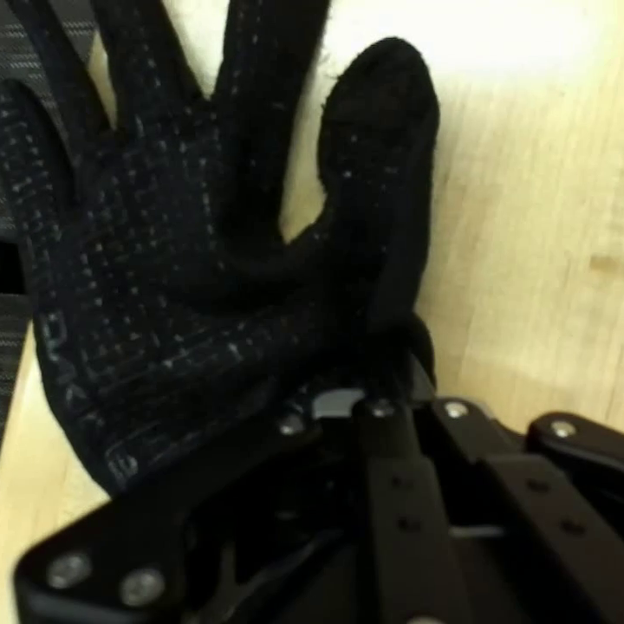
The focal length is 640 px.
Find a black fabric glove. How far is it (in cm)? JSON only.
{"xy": [196, 313], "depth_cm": 18.1}
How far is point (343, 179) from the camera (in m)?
0.175
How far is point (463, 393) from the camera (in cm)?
17.7
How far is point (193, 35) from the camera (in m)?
0.193
